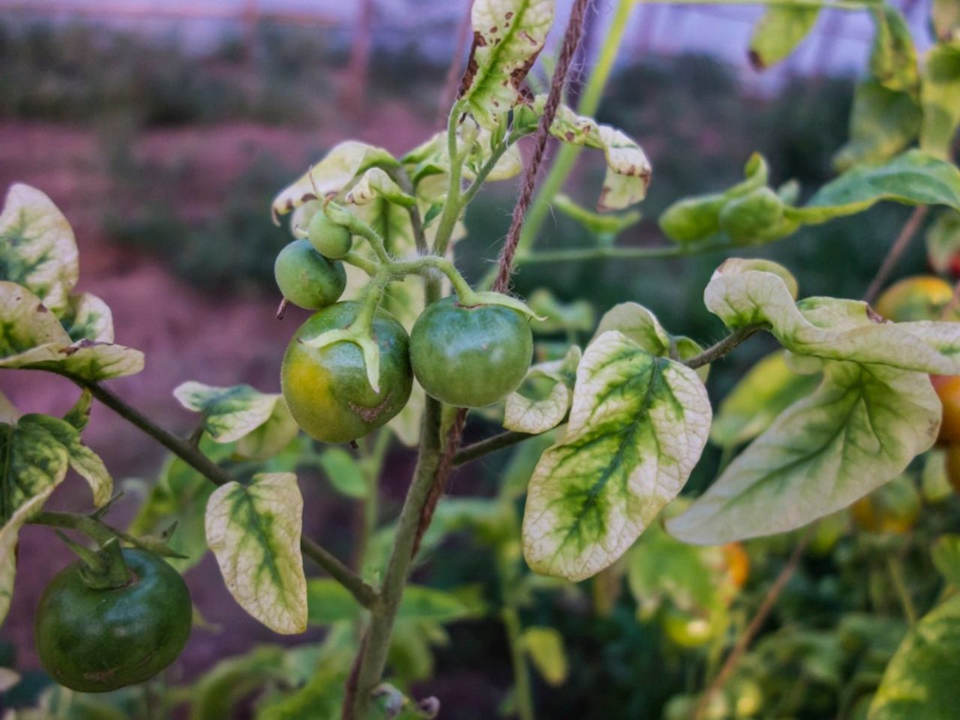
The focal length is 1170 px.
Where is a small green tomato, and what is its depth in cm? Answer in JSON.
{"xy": [308, 277], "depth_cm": 36.7}
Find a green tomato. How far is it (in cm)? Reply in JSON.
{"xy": [113, 626], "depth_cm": 38.8}
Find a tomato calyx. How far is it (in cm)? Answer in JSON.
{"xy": [103, 565], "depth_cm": 39.4}
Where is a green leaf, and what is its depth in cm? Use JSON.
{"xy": [819, 454], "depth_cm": 44.0}
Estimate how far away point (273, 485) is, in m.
0.397
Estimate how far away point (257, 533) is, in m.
0.393
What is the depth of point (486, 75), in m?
0.367
